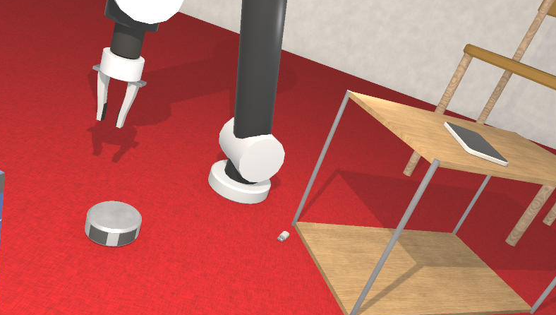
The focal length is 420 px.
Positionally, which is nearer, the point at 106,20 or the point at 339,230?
the point at 339,230

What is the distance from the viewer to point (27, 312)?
52.1cm

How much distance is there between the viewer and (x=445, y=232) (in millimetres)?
1101

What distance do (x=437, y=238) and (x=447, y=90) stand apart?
1.652 ft

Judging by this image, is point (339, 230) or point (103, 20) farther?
point (103, 20)

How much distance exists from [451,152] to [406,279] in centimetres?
33.6

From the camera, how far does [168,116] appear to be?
3.950 feet

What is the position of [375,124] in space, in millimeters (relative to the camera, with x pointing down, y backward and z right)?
(-149, -1887, 441)

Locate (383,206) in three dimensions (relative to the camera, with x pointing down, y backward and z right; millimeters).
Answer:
(135, -1141, 290)

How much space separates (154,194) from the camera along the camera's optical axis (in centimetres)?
83.6

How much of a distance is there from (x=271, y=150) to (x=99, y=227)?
1.221 ft

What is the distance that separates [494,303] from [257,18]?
754 millimetres

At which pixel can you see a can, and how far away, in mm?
[113, 223], 666 mm

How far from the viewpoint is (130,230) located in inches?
26.36

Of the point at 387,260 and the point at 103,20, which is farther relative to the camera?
the point at 103,20

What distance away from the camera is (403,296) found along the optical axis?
0.790m

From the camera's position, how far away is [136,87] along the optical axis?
2.348 ft

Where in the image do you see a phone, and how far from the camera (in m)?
(475, 144), 0.695 m

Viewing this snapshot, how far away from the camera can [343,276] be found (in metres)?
0.784
